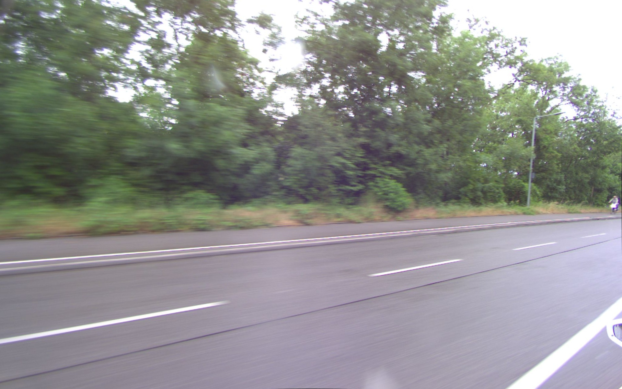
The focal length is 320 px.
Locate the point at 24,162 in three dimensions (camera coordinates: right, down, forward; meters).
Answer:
(-8.42, -0.95, 9.29)

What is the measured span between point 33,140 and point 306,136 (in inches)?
455

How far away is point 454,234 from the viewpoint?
1206 centimetres

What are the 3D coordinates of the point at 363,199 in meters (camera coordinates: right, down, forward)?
(2.61, 0.12, 16.68)

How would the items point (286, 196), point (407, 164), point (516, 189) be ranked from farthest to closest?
point (516, 189) → point (407, 164) → point (286, 196)

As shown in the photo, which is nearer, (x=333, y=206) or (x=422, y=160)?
(x=333, y=206)

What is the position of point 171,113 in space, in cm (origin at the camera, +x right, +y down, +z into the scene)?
(-474, -266, 1063)

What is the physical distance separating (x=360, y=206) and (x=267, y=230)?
5888mm

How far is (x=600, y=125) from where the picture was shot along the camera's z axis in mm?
32366

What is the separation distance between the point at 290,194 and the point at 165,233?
24.7 feet

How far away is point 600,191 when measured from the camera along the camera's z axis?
39833 mm

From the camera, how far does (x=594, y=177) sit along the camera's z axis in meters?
34.8

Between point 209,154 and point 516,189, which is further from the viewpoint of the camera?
point 516,189

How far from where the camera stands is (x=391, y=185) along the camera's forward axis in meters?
16.5

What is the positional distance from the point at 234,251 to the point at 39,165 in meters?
7.11

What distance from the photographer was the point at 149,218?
944 centimetres

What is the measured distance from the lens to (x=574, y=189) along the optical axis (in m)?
35.5

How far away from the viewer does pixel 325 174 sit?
52.7ft

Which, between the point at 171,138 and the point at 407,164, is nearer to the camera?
the point at 171,138

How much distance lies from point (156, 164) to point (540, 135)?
3362cm

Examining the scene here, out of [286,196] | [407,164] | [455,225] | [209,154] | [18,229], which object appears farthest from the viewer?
[407,164]

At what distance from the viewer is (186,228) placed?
9.97 metres

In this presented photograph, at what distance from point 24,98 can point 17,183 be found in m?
2.43
